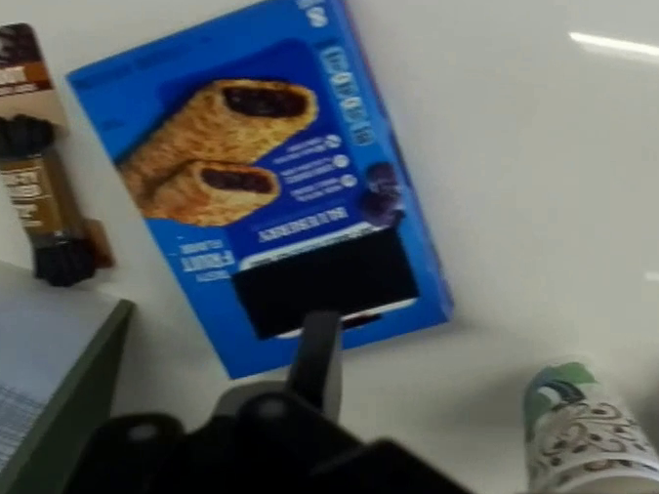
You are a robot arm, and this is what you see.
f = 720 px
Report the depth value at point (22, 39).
Approximately 0.408 m.
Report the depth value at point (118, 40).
Approximately 0.403 m.
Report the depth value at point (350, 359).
Approximately 0.477 m.
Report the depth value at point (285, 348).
Approximately 0.429 m.
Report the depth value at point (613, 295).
Approximately 0.434 m.
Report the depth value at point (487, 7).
Approximately 0.371 m.
